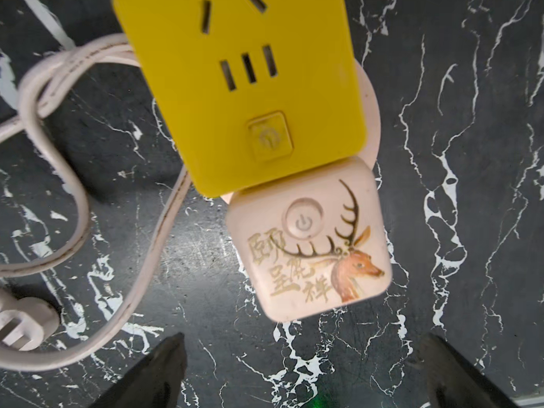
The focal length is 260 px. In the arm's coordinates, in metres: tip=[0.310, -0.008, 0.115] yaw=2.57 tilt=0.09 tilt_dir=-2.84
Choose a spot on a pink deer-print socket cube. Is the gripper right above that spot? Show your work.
Pink deer-print socket cube: pixel (309, 242)
Spot straight below the gripper: (304, 315)
Gap right in the picture ~ 0.001 m
Gap up in the picture ~ 0.033 m
Picture right, in the arm's axes = (cos(yaw), sin(yaw)) = (cos(2.57), sin(2.57)) = (-0.841, 0.541)
Picture up, in the arm's axes = (-sin(yaw), cos(yaw)) = (-0.541, -0.841)
Move = gap right * picture right + gap up * picture up = 0.001 * (-0.841, 0.541) + 0.033 * (-0.541, -0.841) = (-0.019, -0.027) m
New position = tip + move = (0.310, -0.008) + (-0.019, -0.027) = (0.291, -0.035) m
Distance to move = sqrt((-0.019)**2 + (-0.027)**2) = 0.033 m
Lined up (within 0.02 m)? 0.033 >= 0.02, so no
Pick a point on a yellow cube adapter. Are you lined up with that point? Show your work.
Yellow cube adapter: pixel (240, 76)
Spot straight below the gripper: (304, 315)
Gap right in the picture ~ -0.019 m
Gap up in the picture ~ 0.085 m
Picture right, in the arm's axes = (cos(yaw), sin(yaw)) = (cos(2.57), sin(2.57)) = (-0.841, 0.541)
Picture up, in the arm's axes = (-sin(yaw), cos(yaw)) = (-0.541, -0.841)
Move = gap right * picture right + gap up * picture up = -0.019 * (-0.841, 0.541) + 0.085 * (-0.541, -0.841) = (-0.030, -0.082) m
New position = tip + move = (0.310, -0.008) + (-0.030, -0.082) = (0.280, -0.090) m
Distance to move = sqrt((-0.030)**2 + (-0.082)**2) = 0.087 m
Lined up (within 0.02 m)? 0.087 >= 0.02, so no
